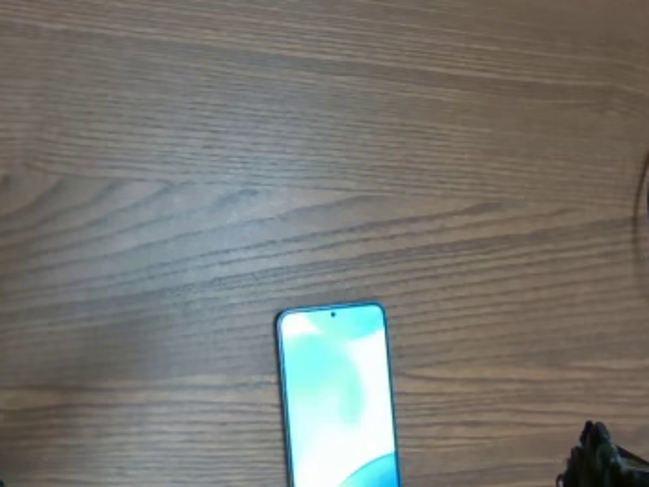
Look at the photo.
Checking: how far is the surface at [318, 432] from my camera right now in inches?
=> 15.3 inches
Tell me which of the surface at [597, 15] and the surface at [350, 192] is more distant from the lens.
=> the surface at [597, 15]
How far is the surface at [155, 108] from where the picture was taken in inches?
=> 14.7 inches
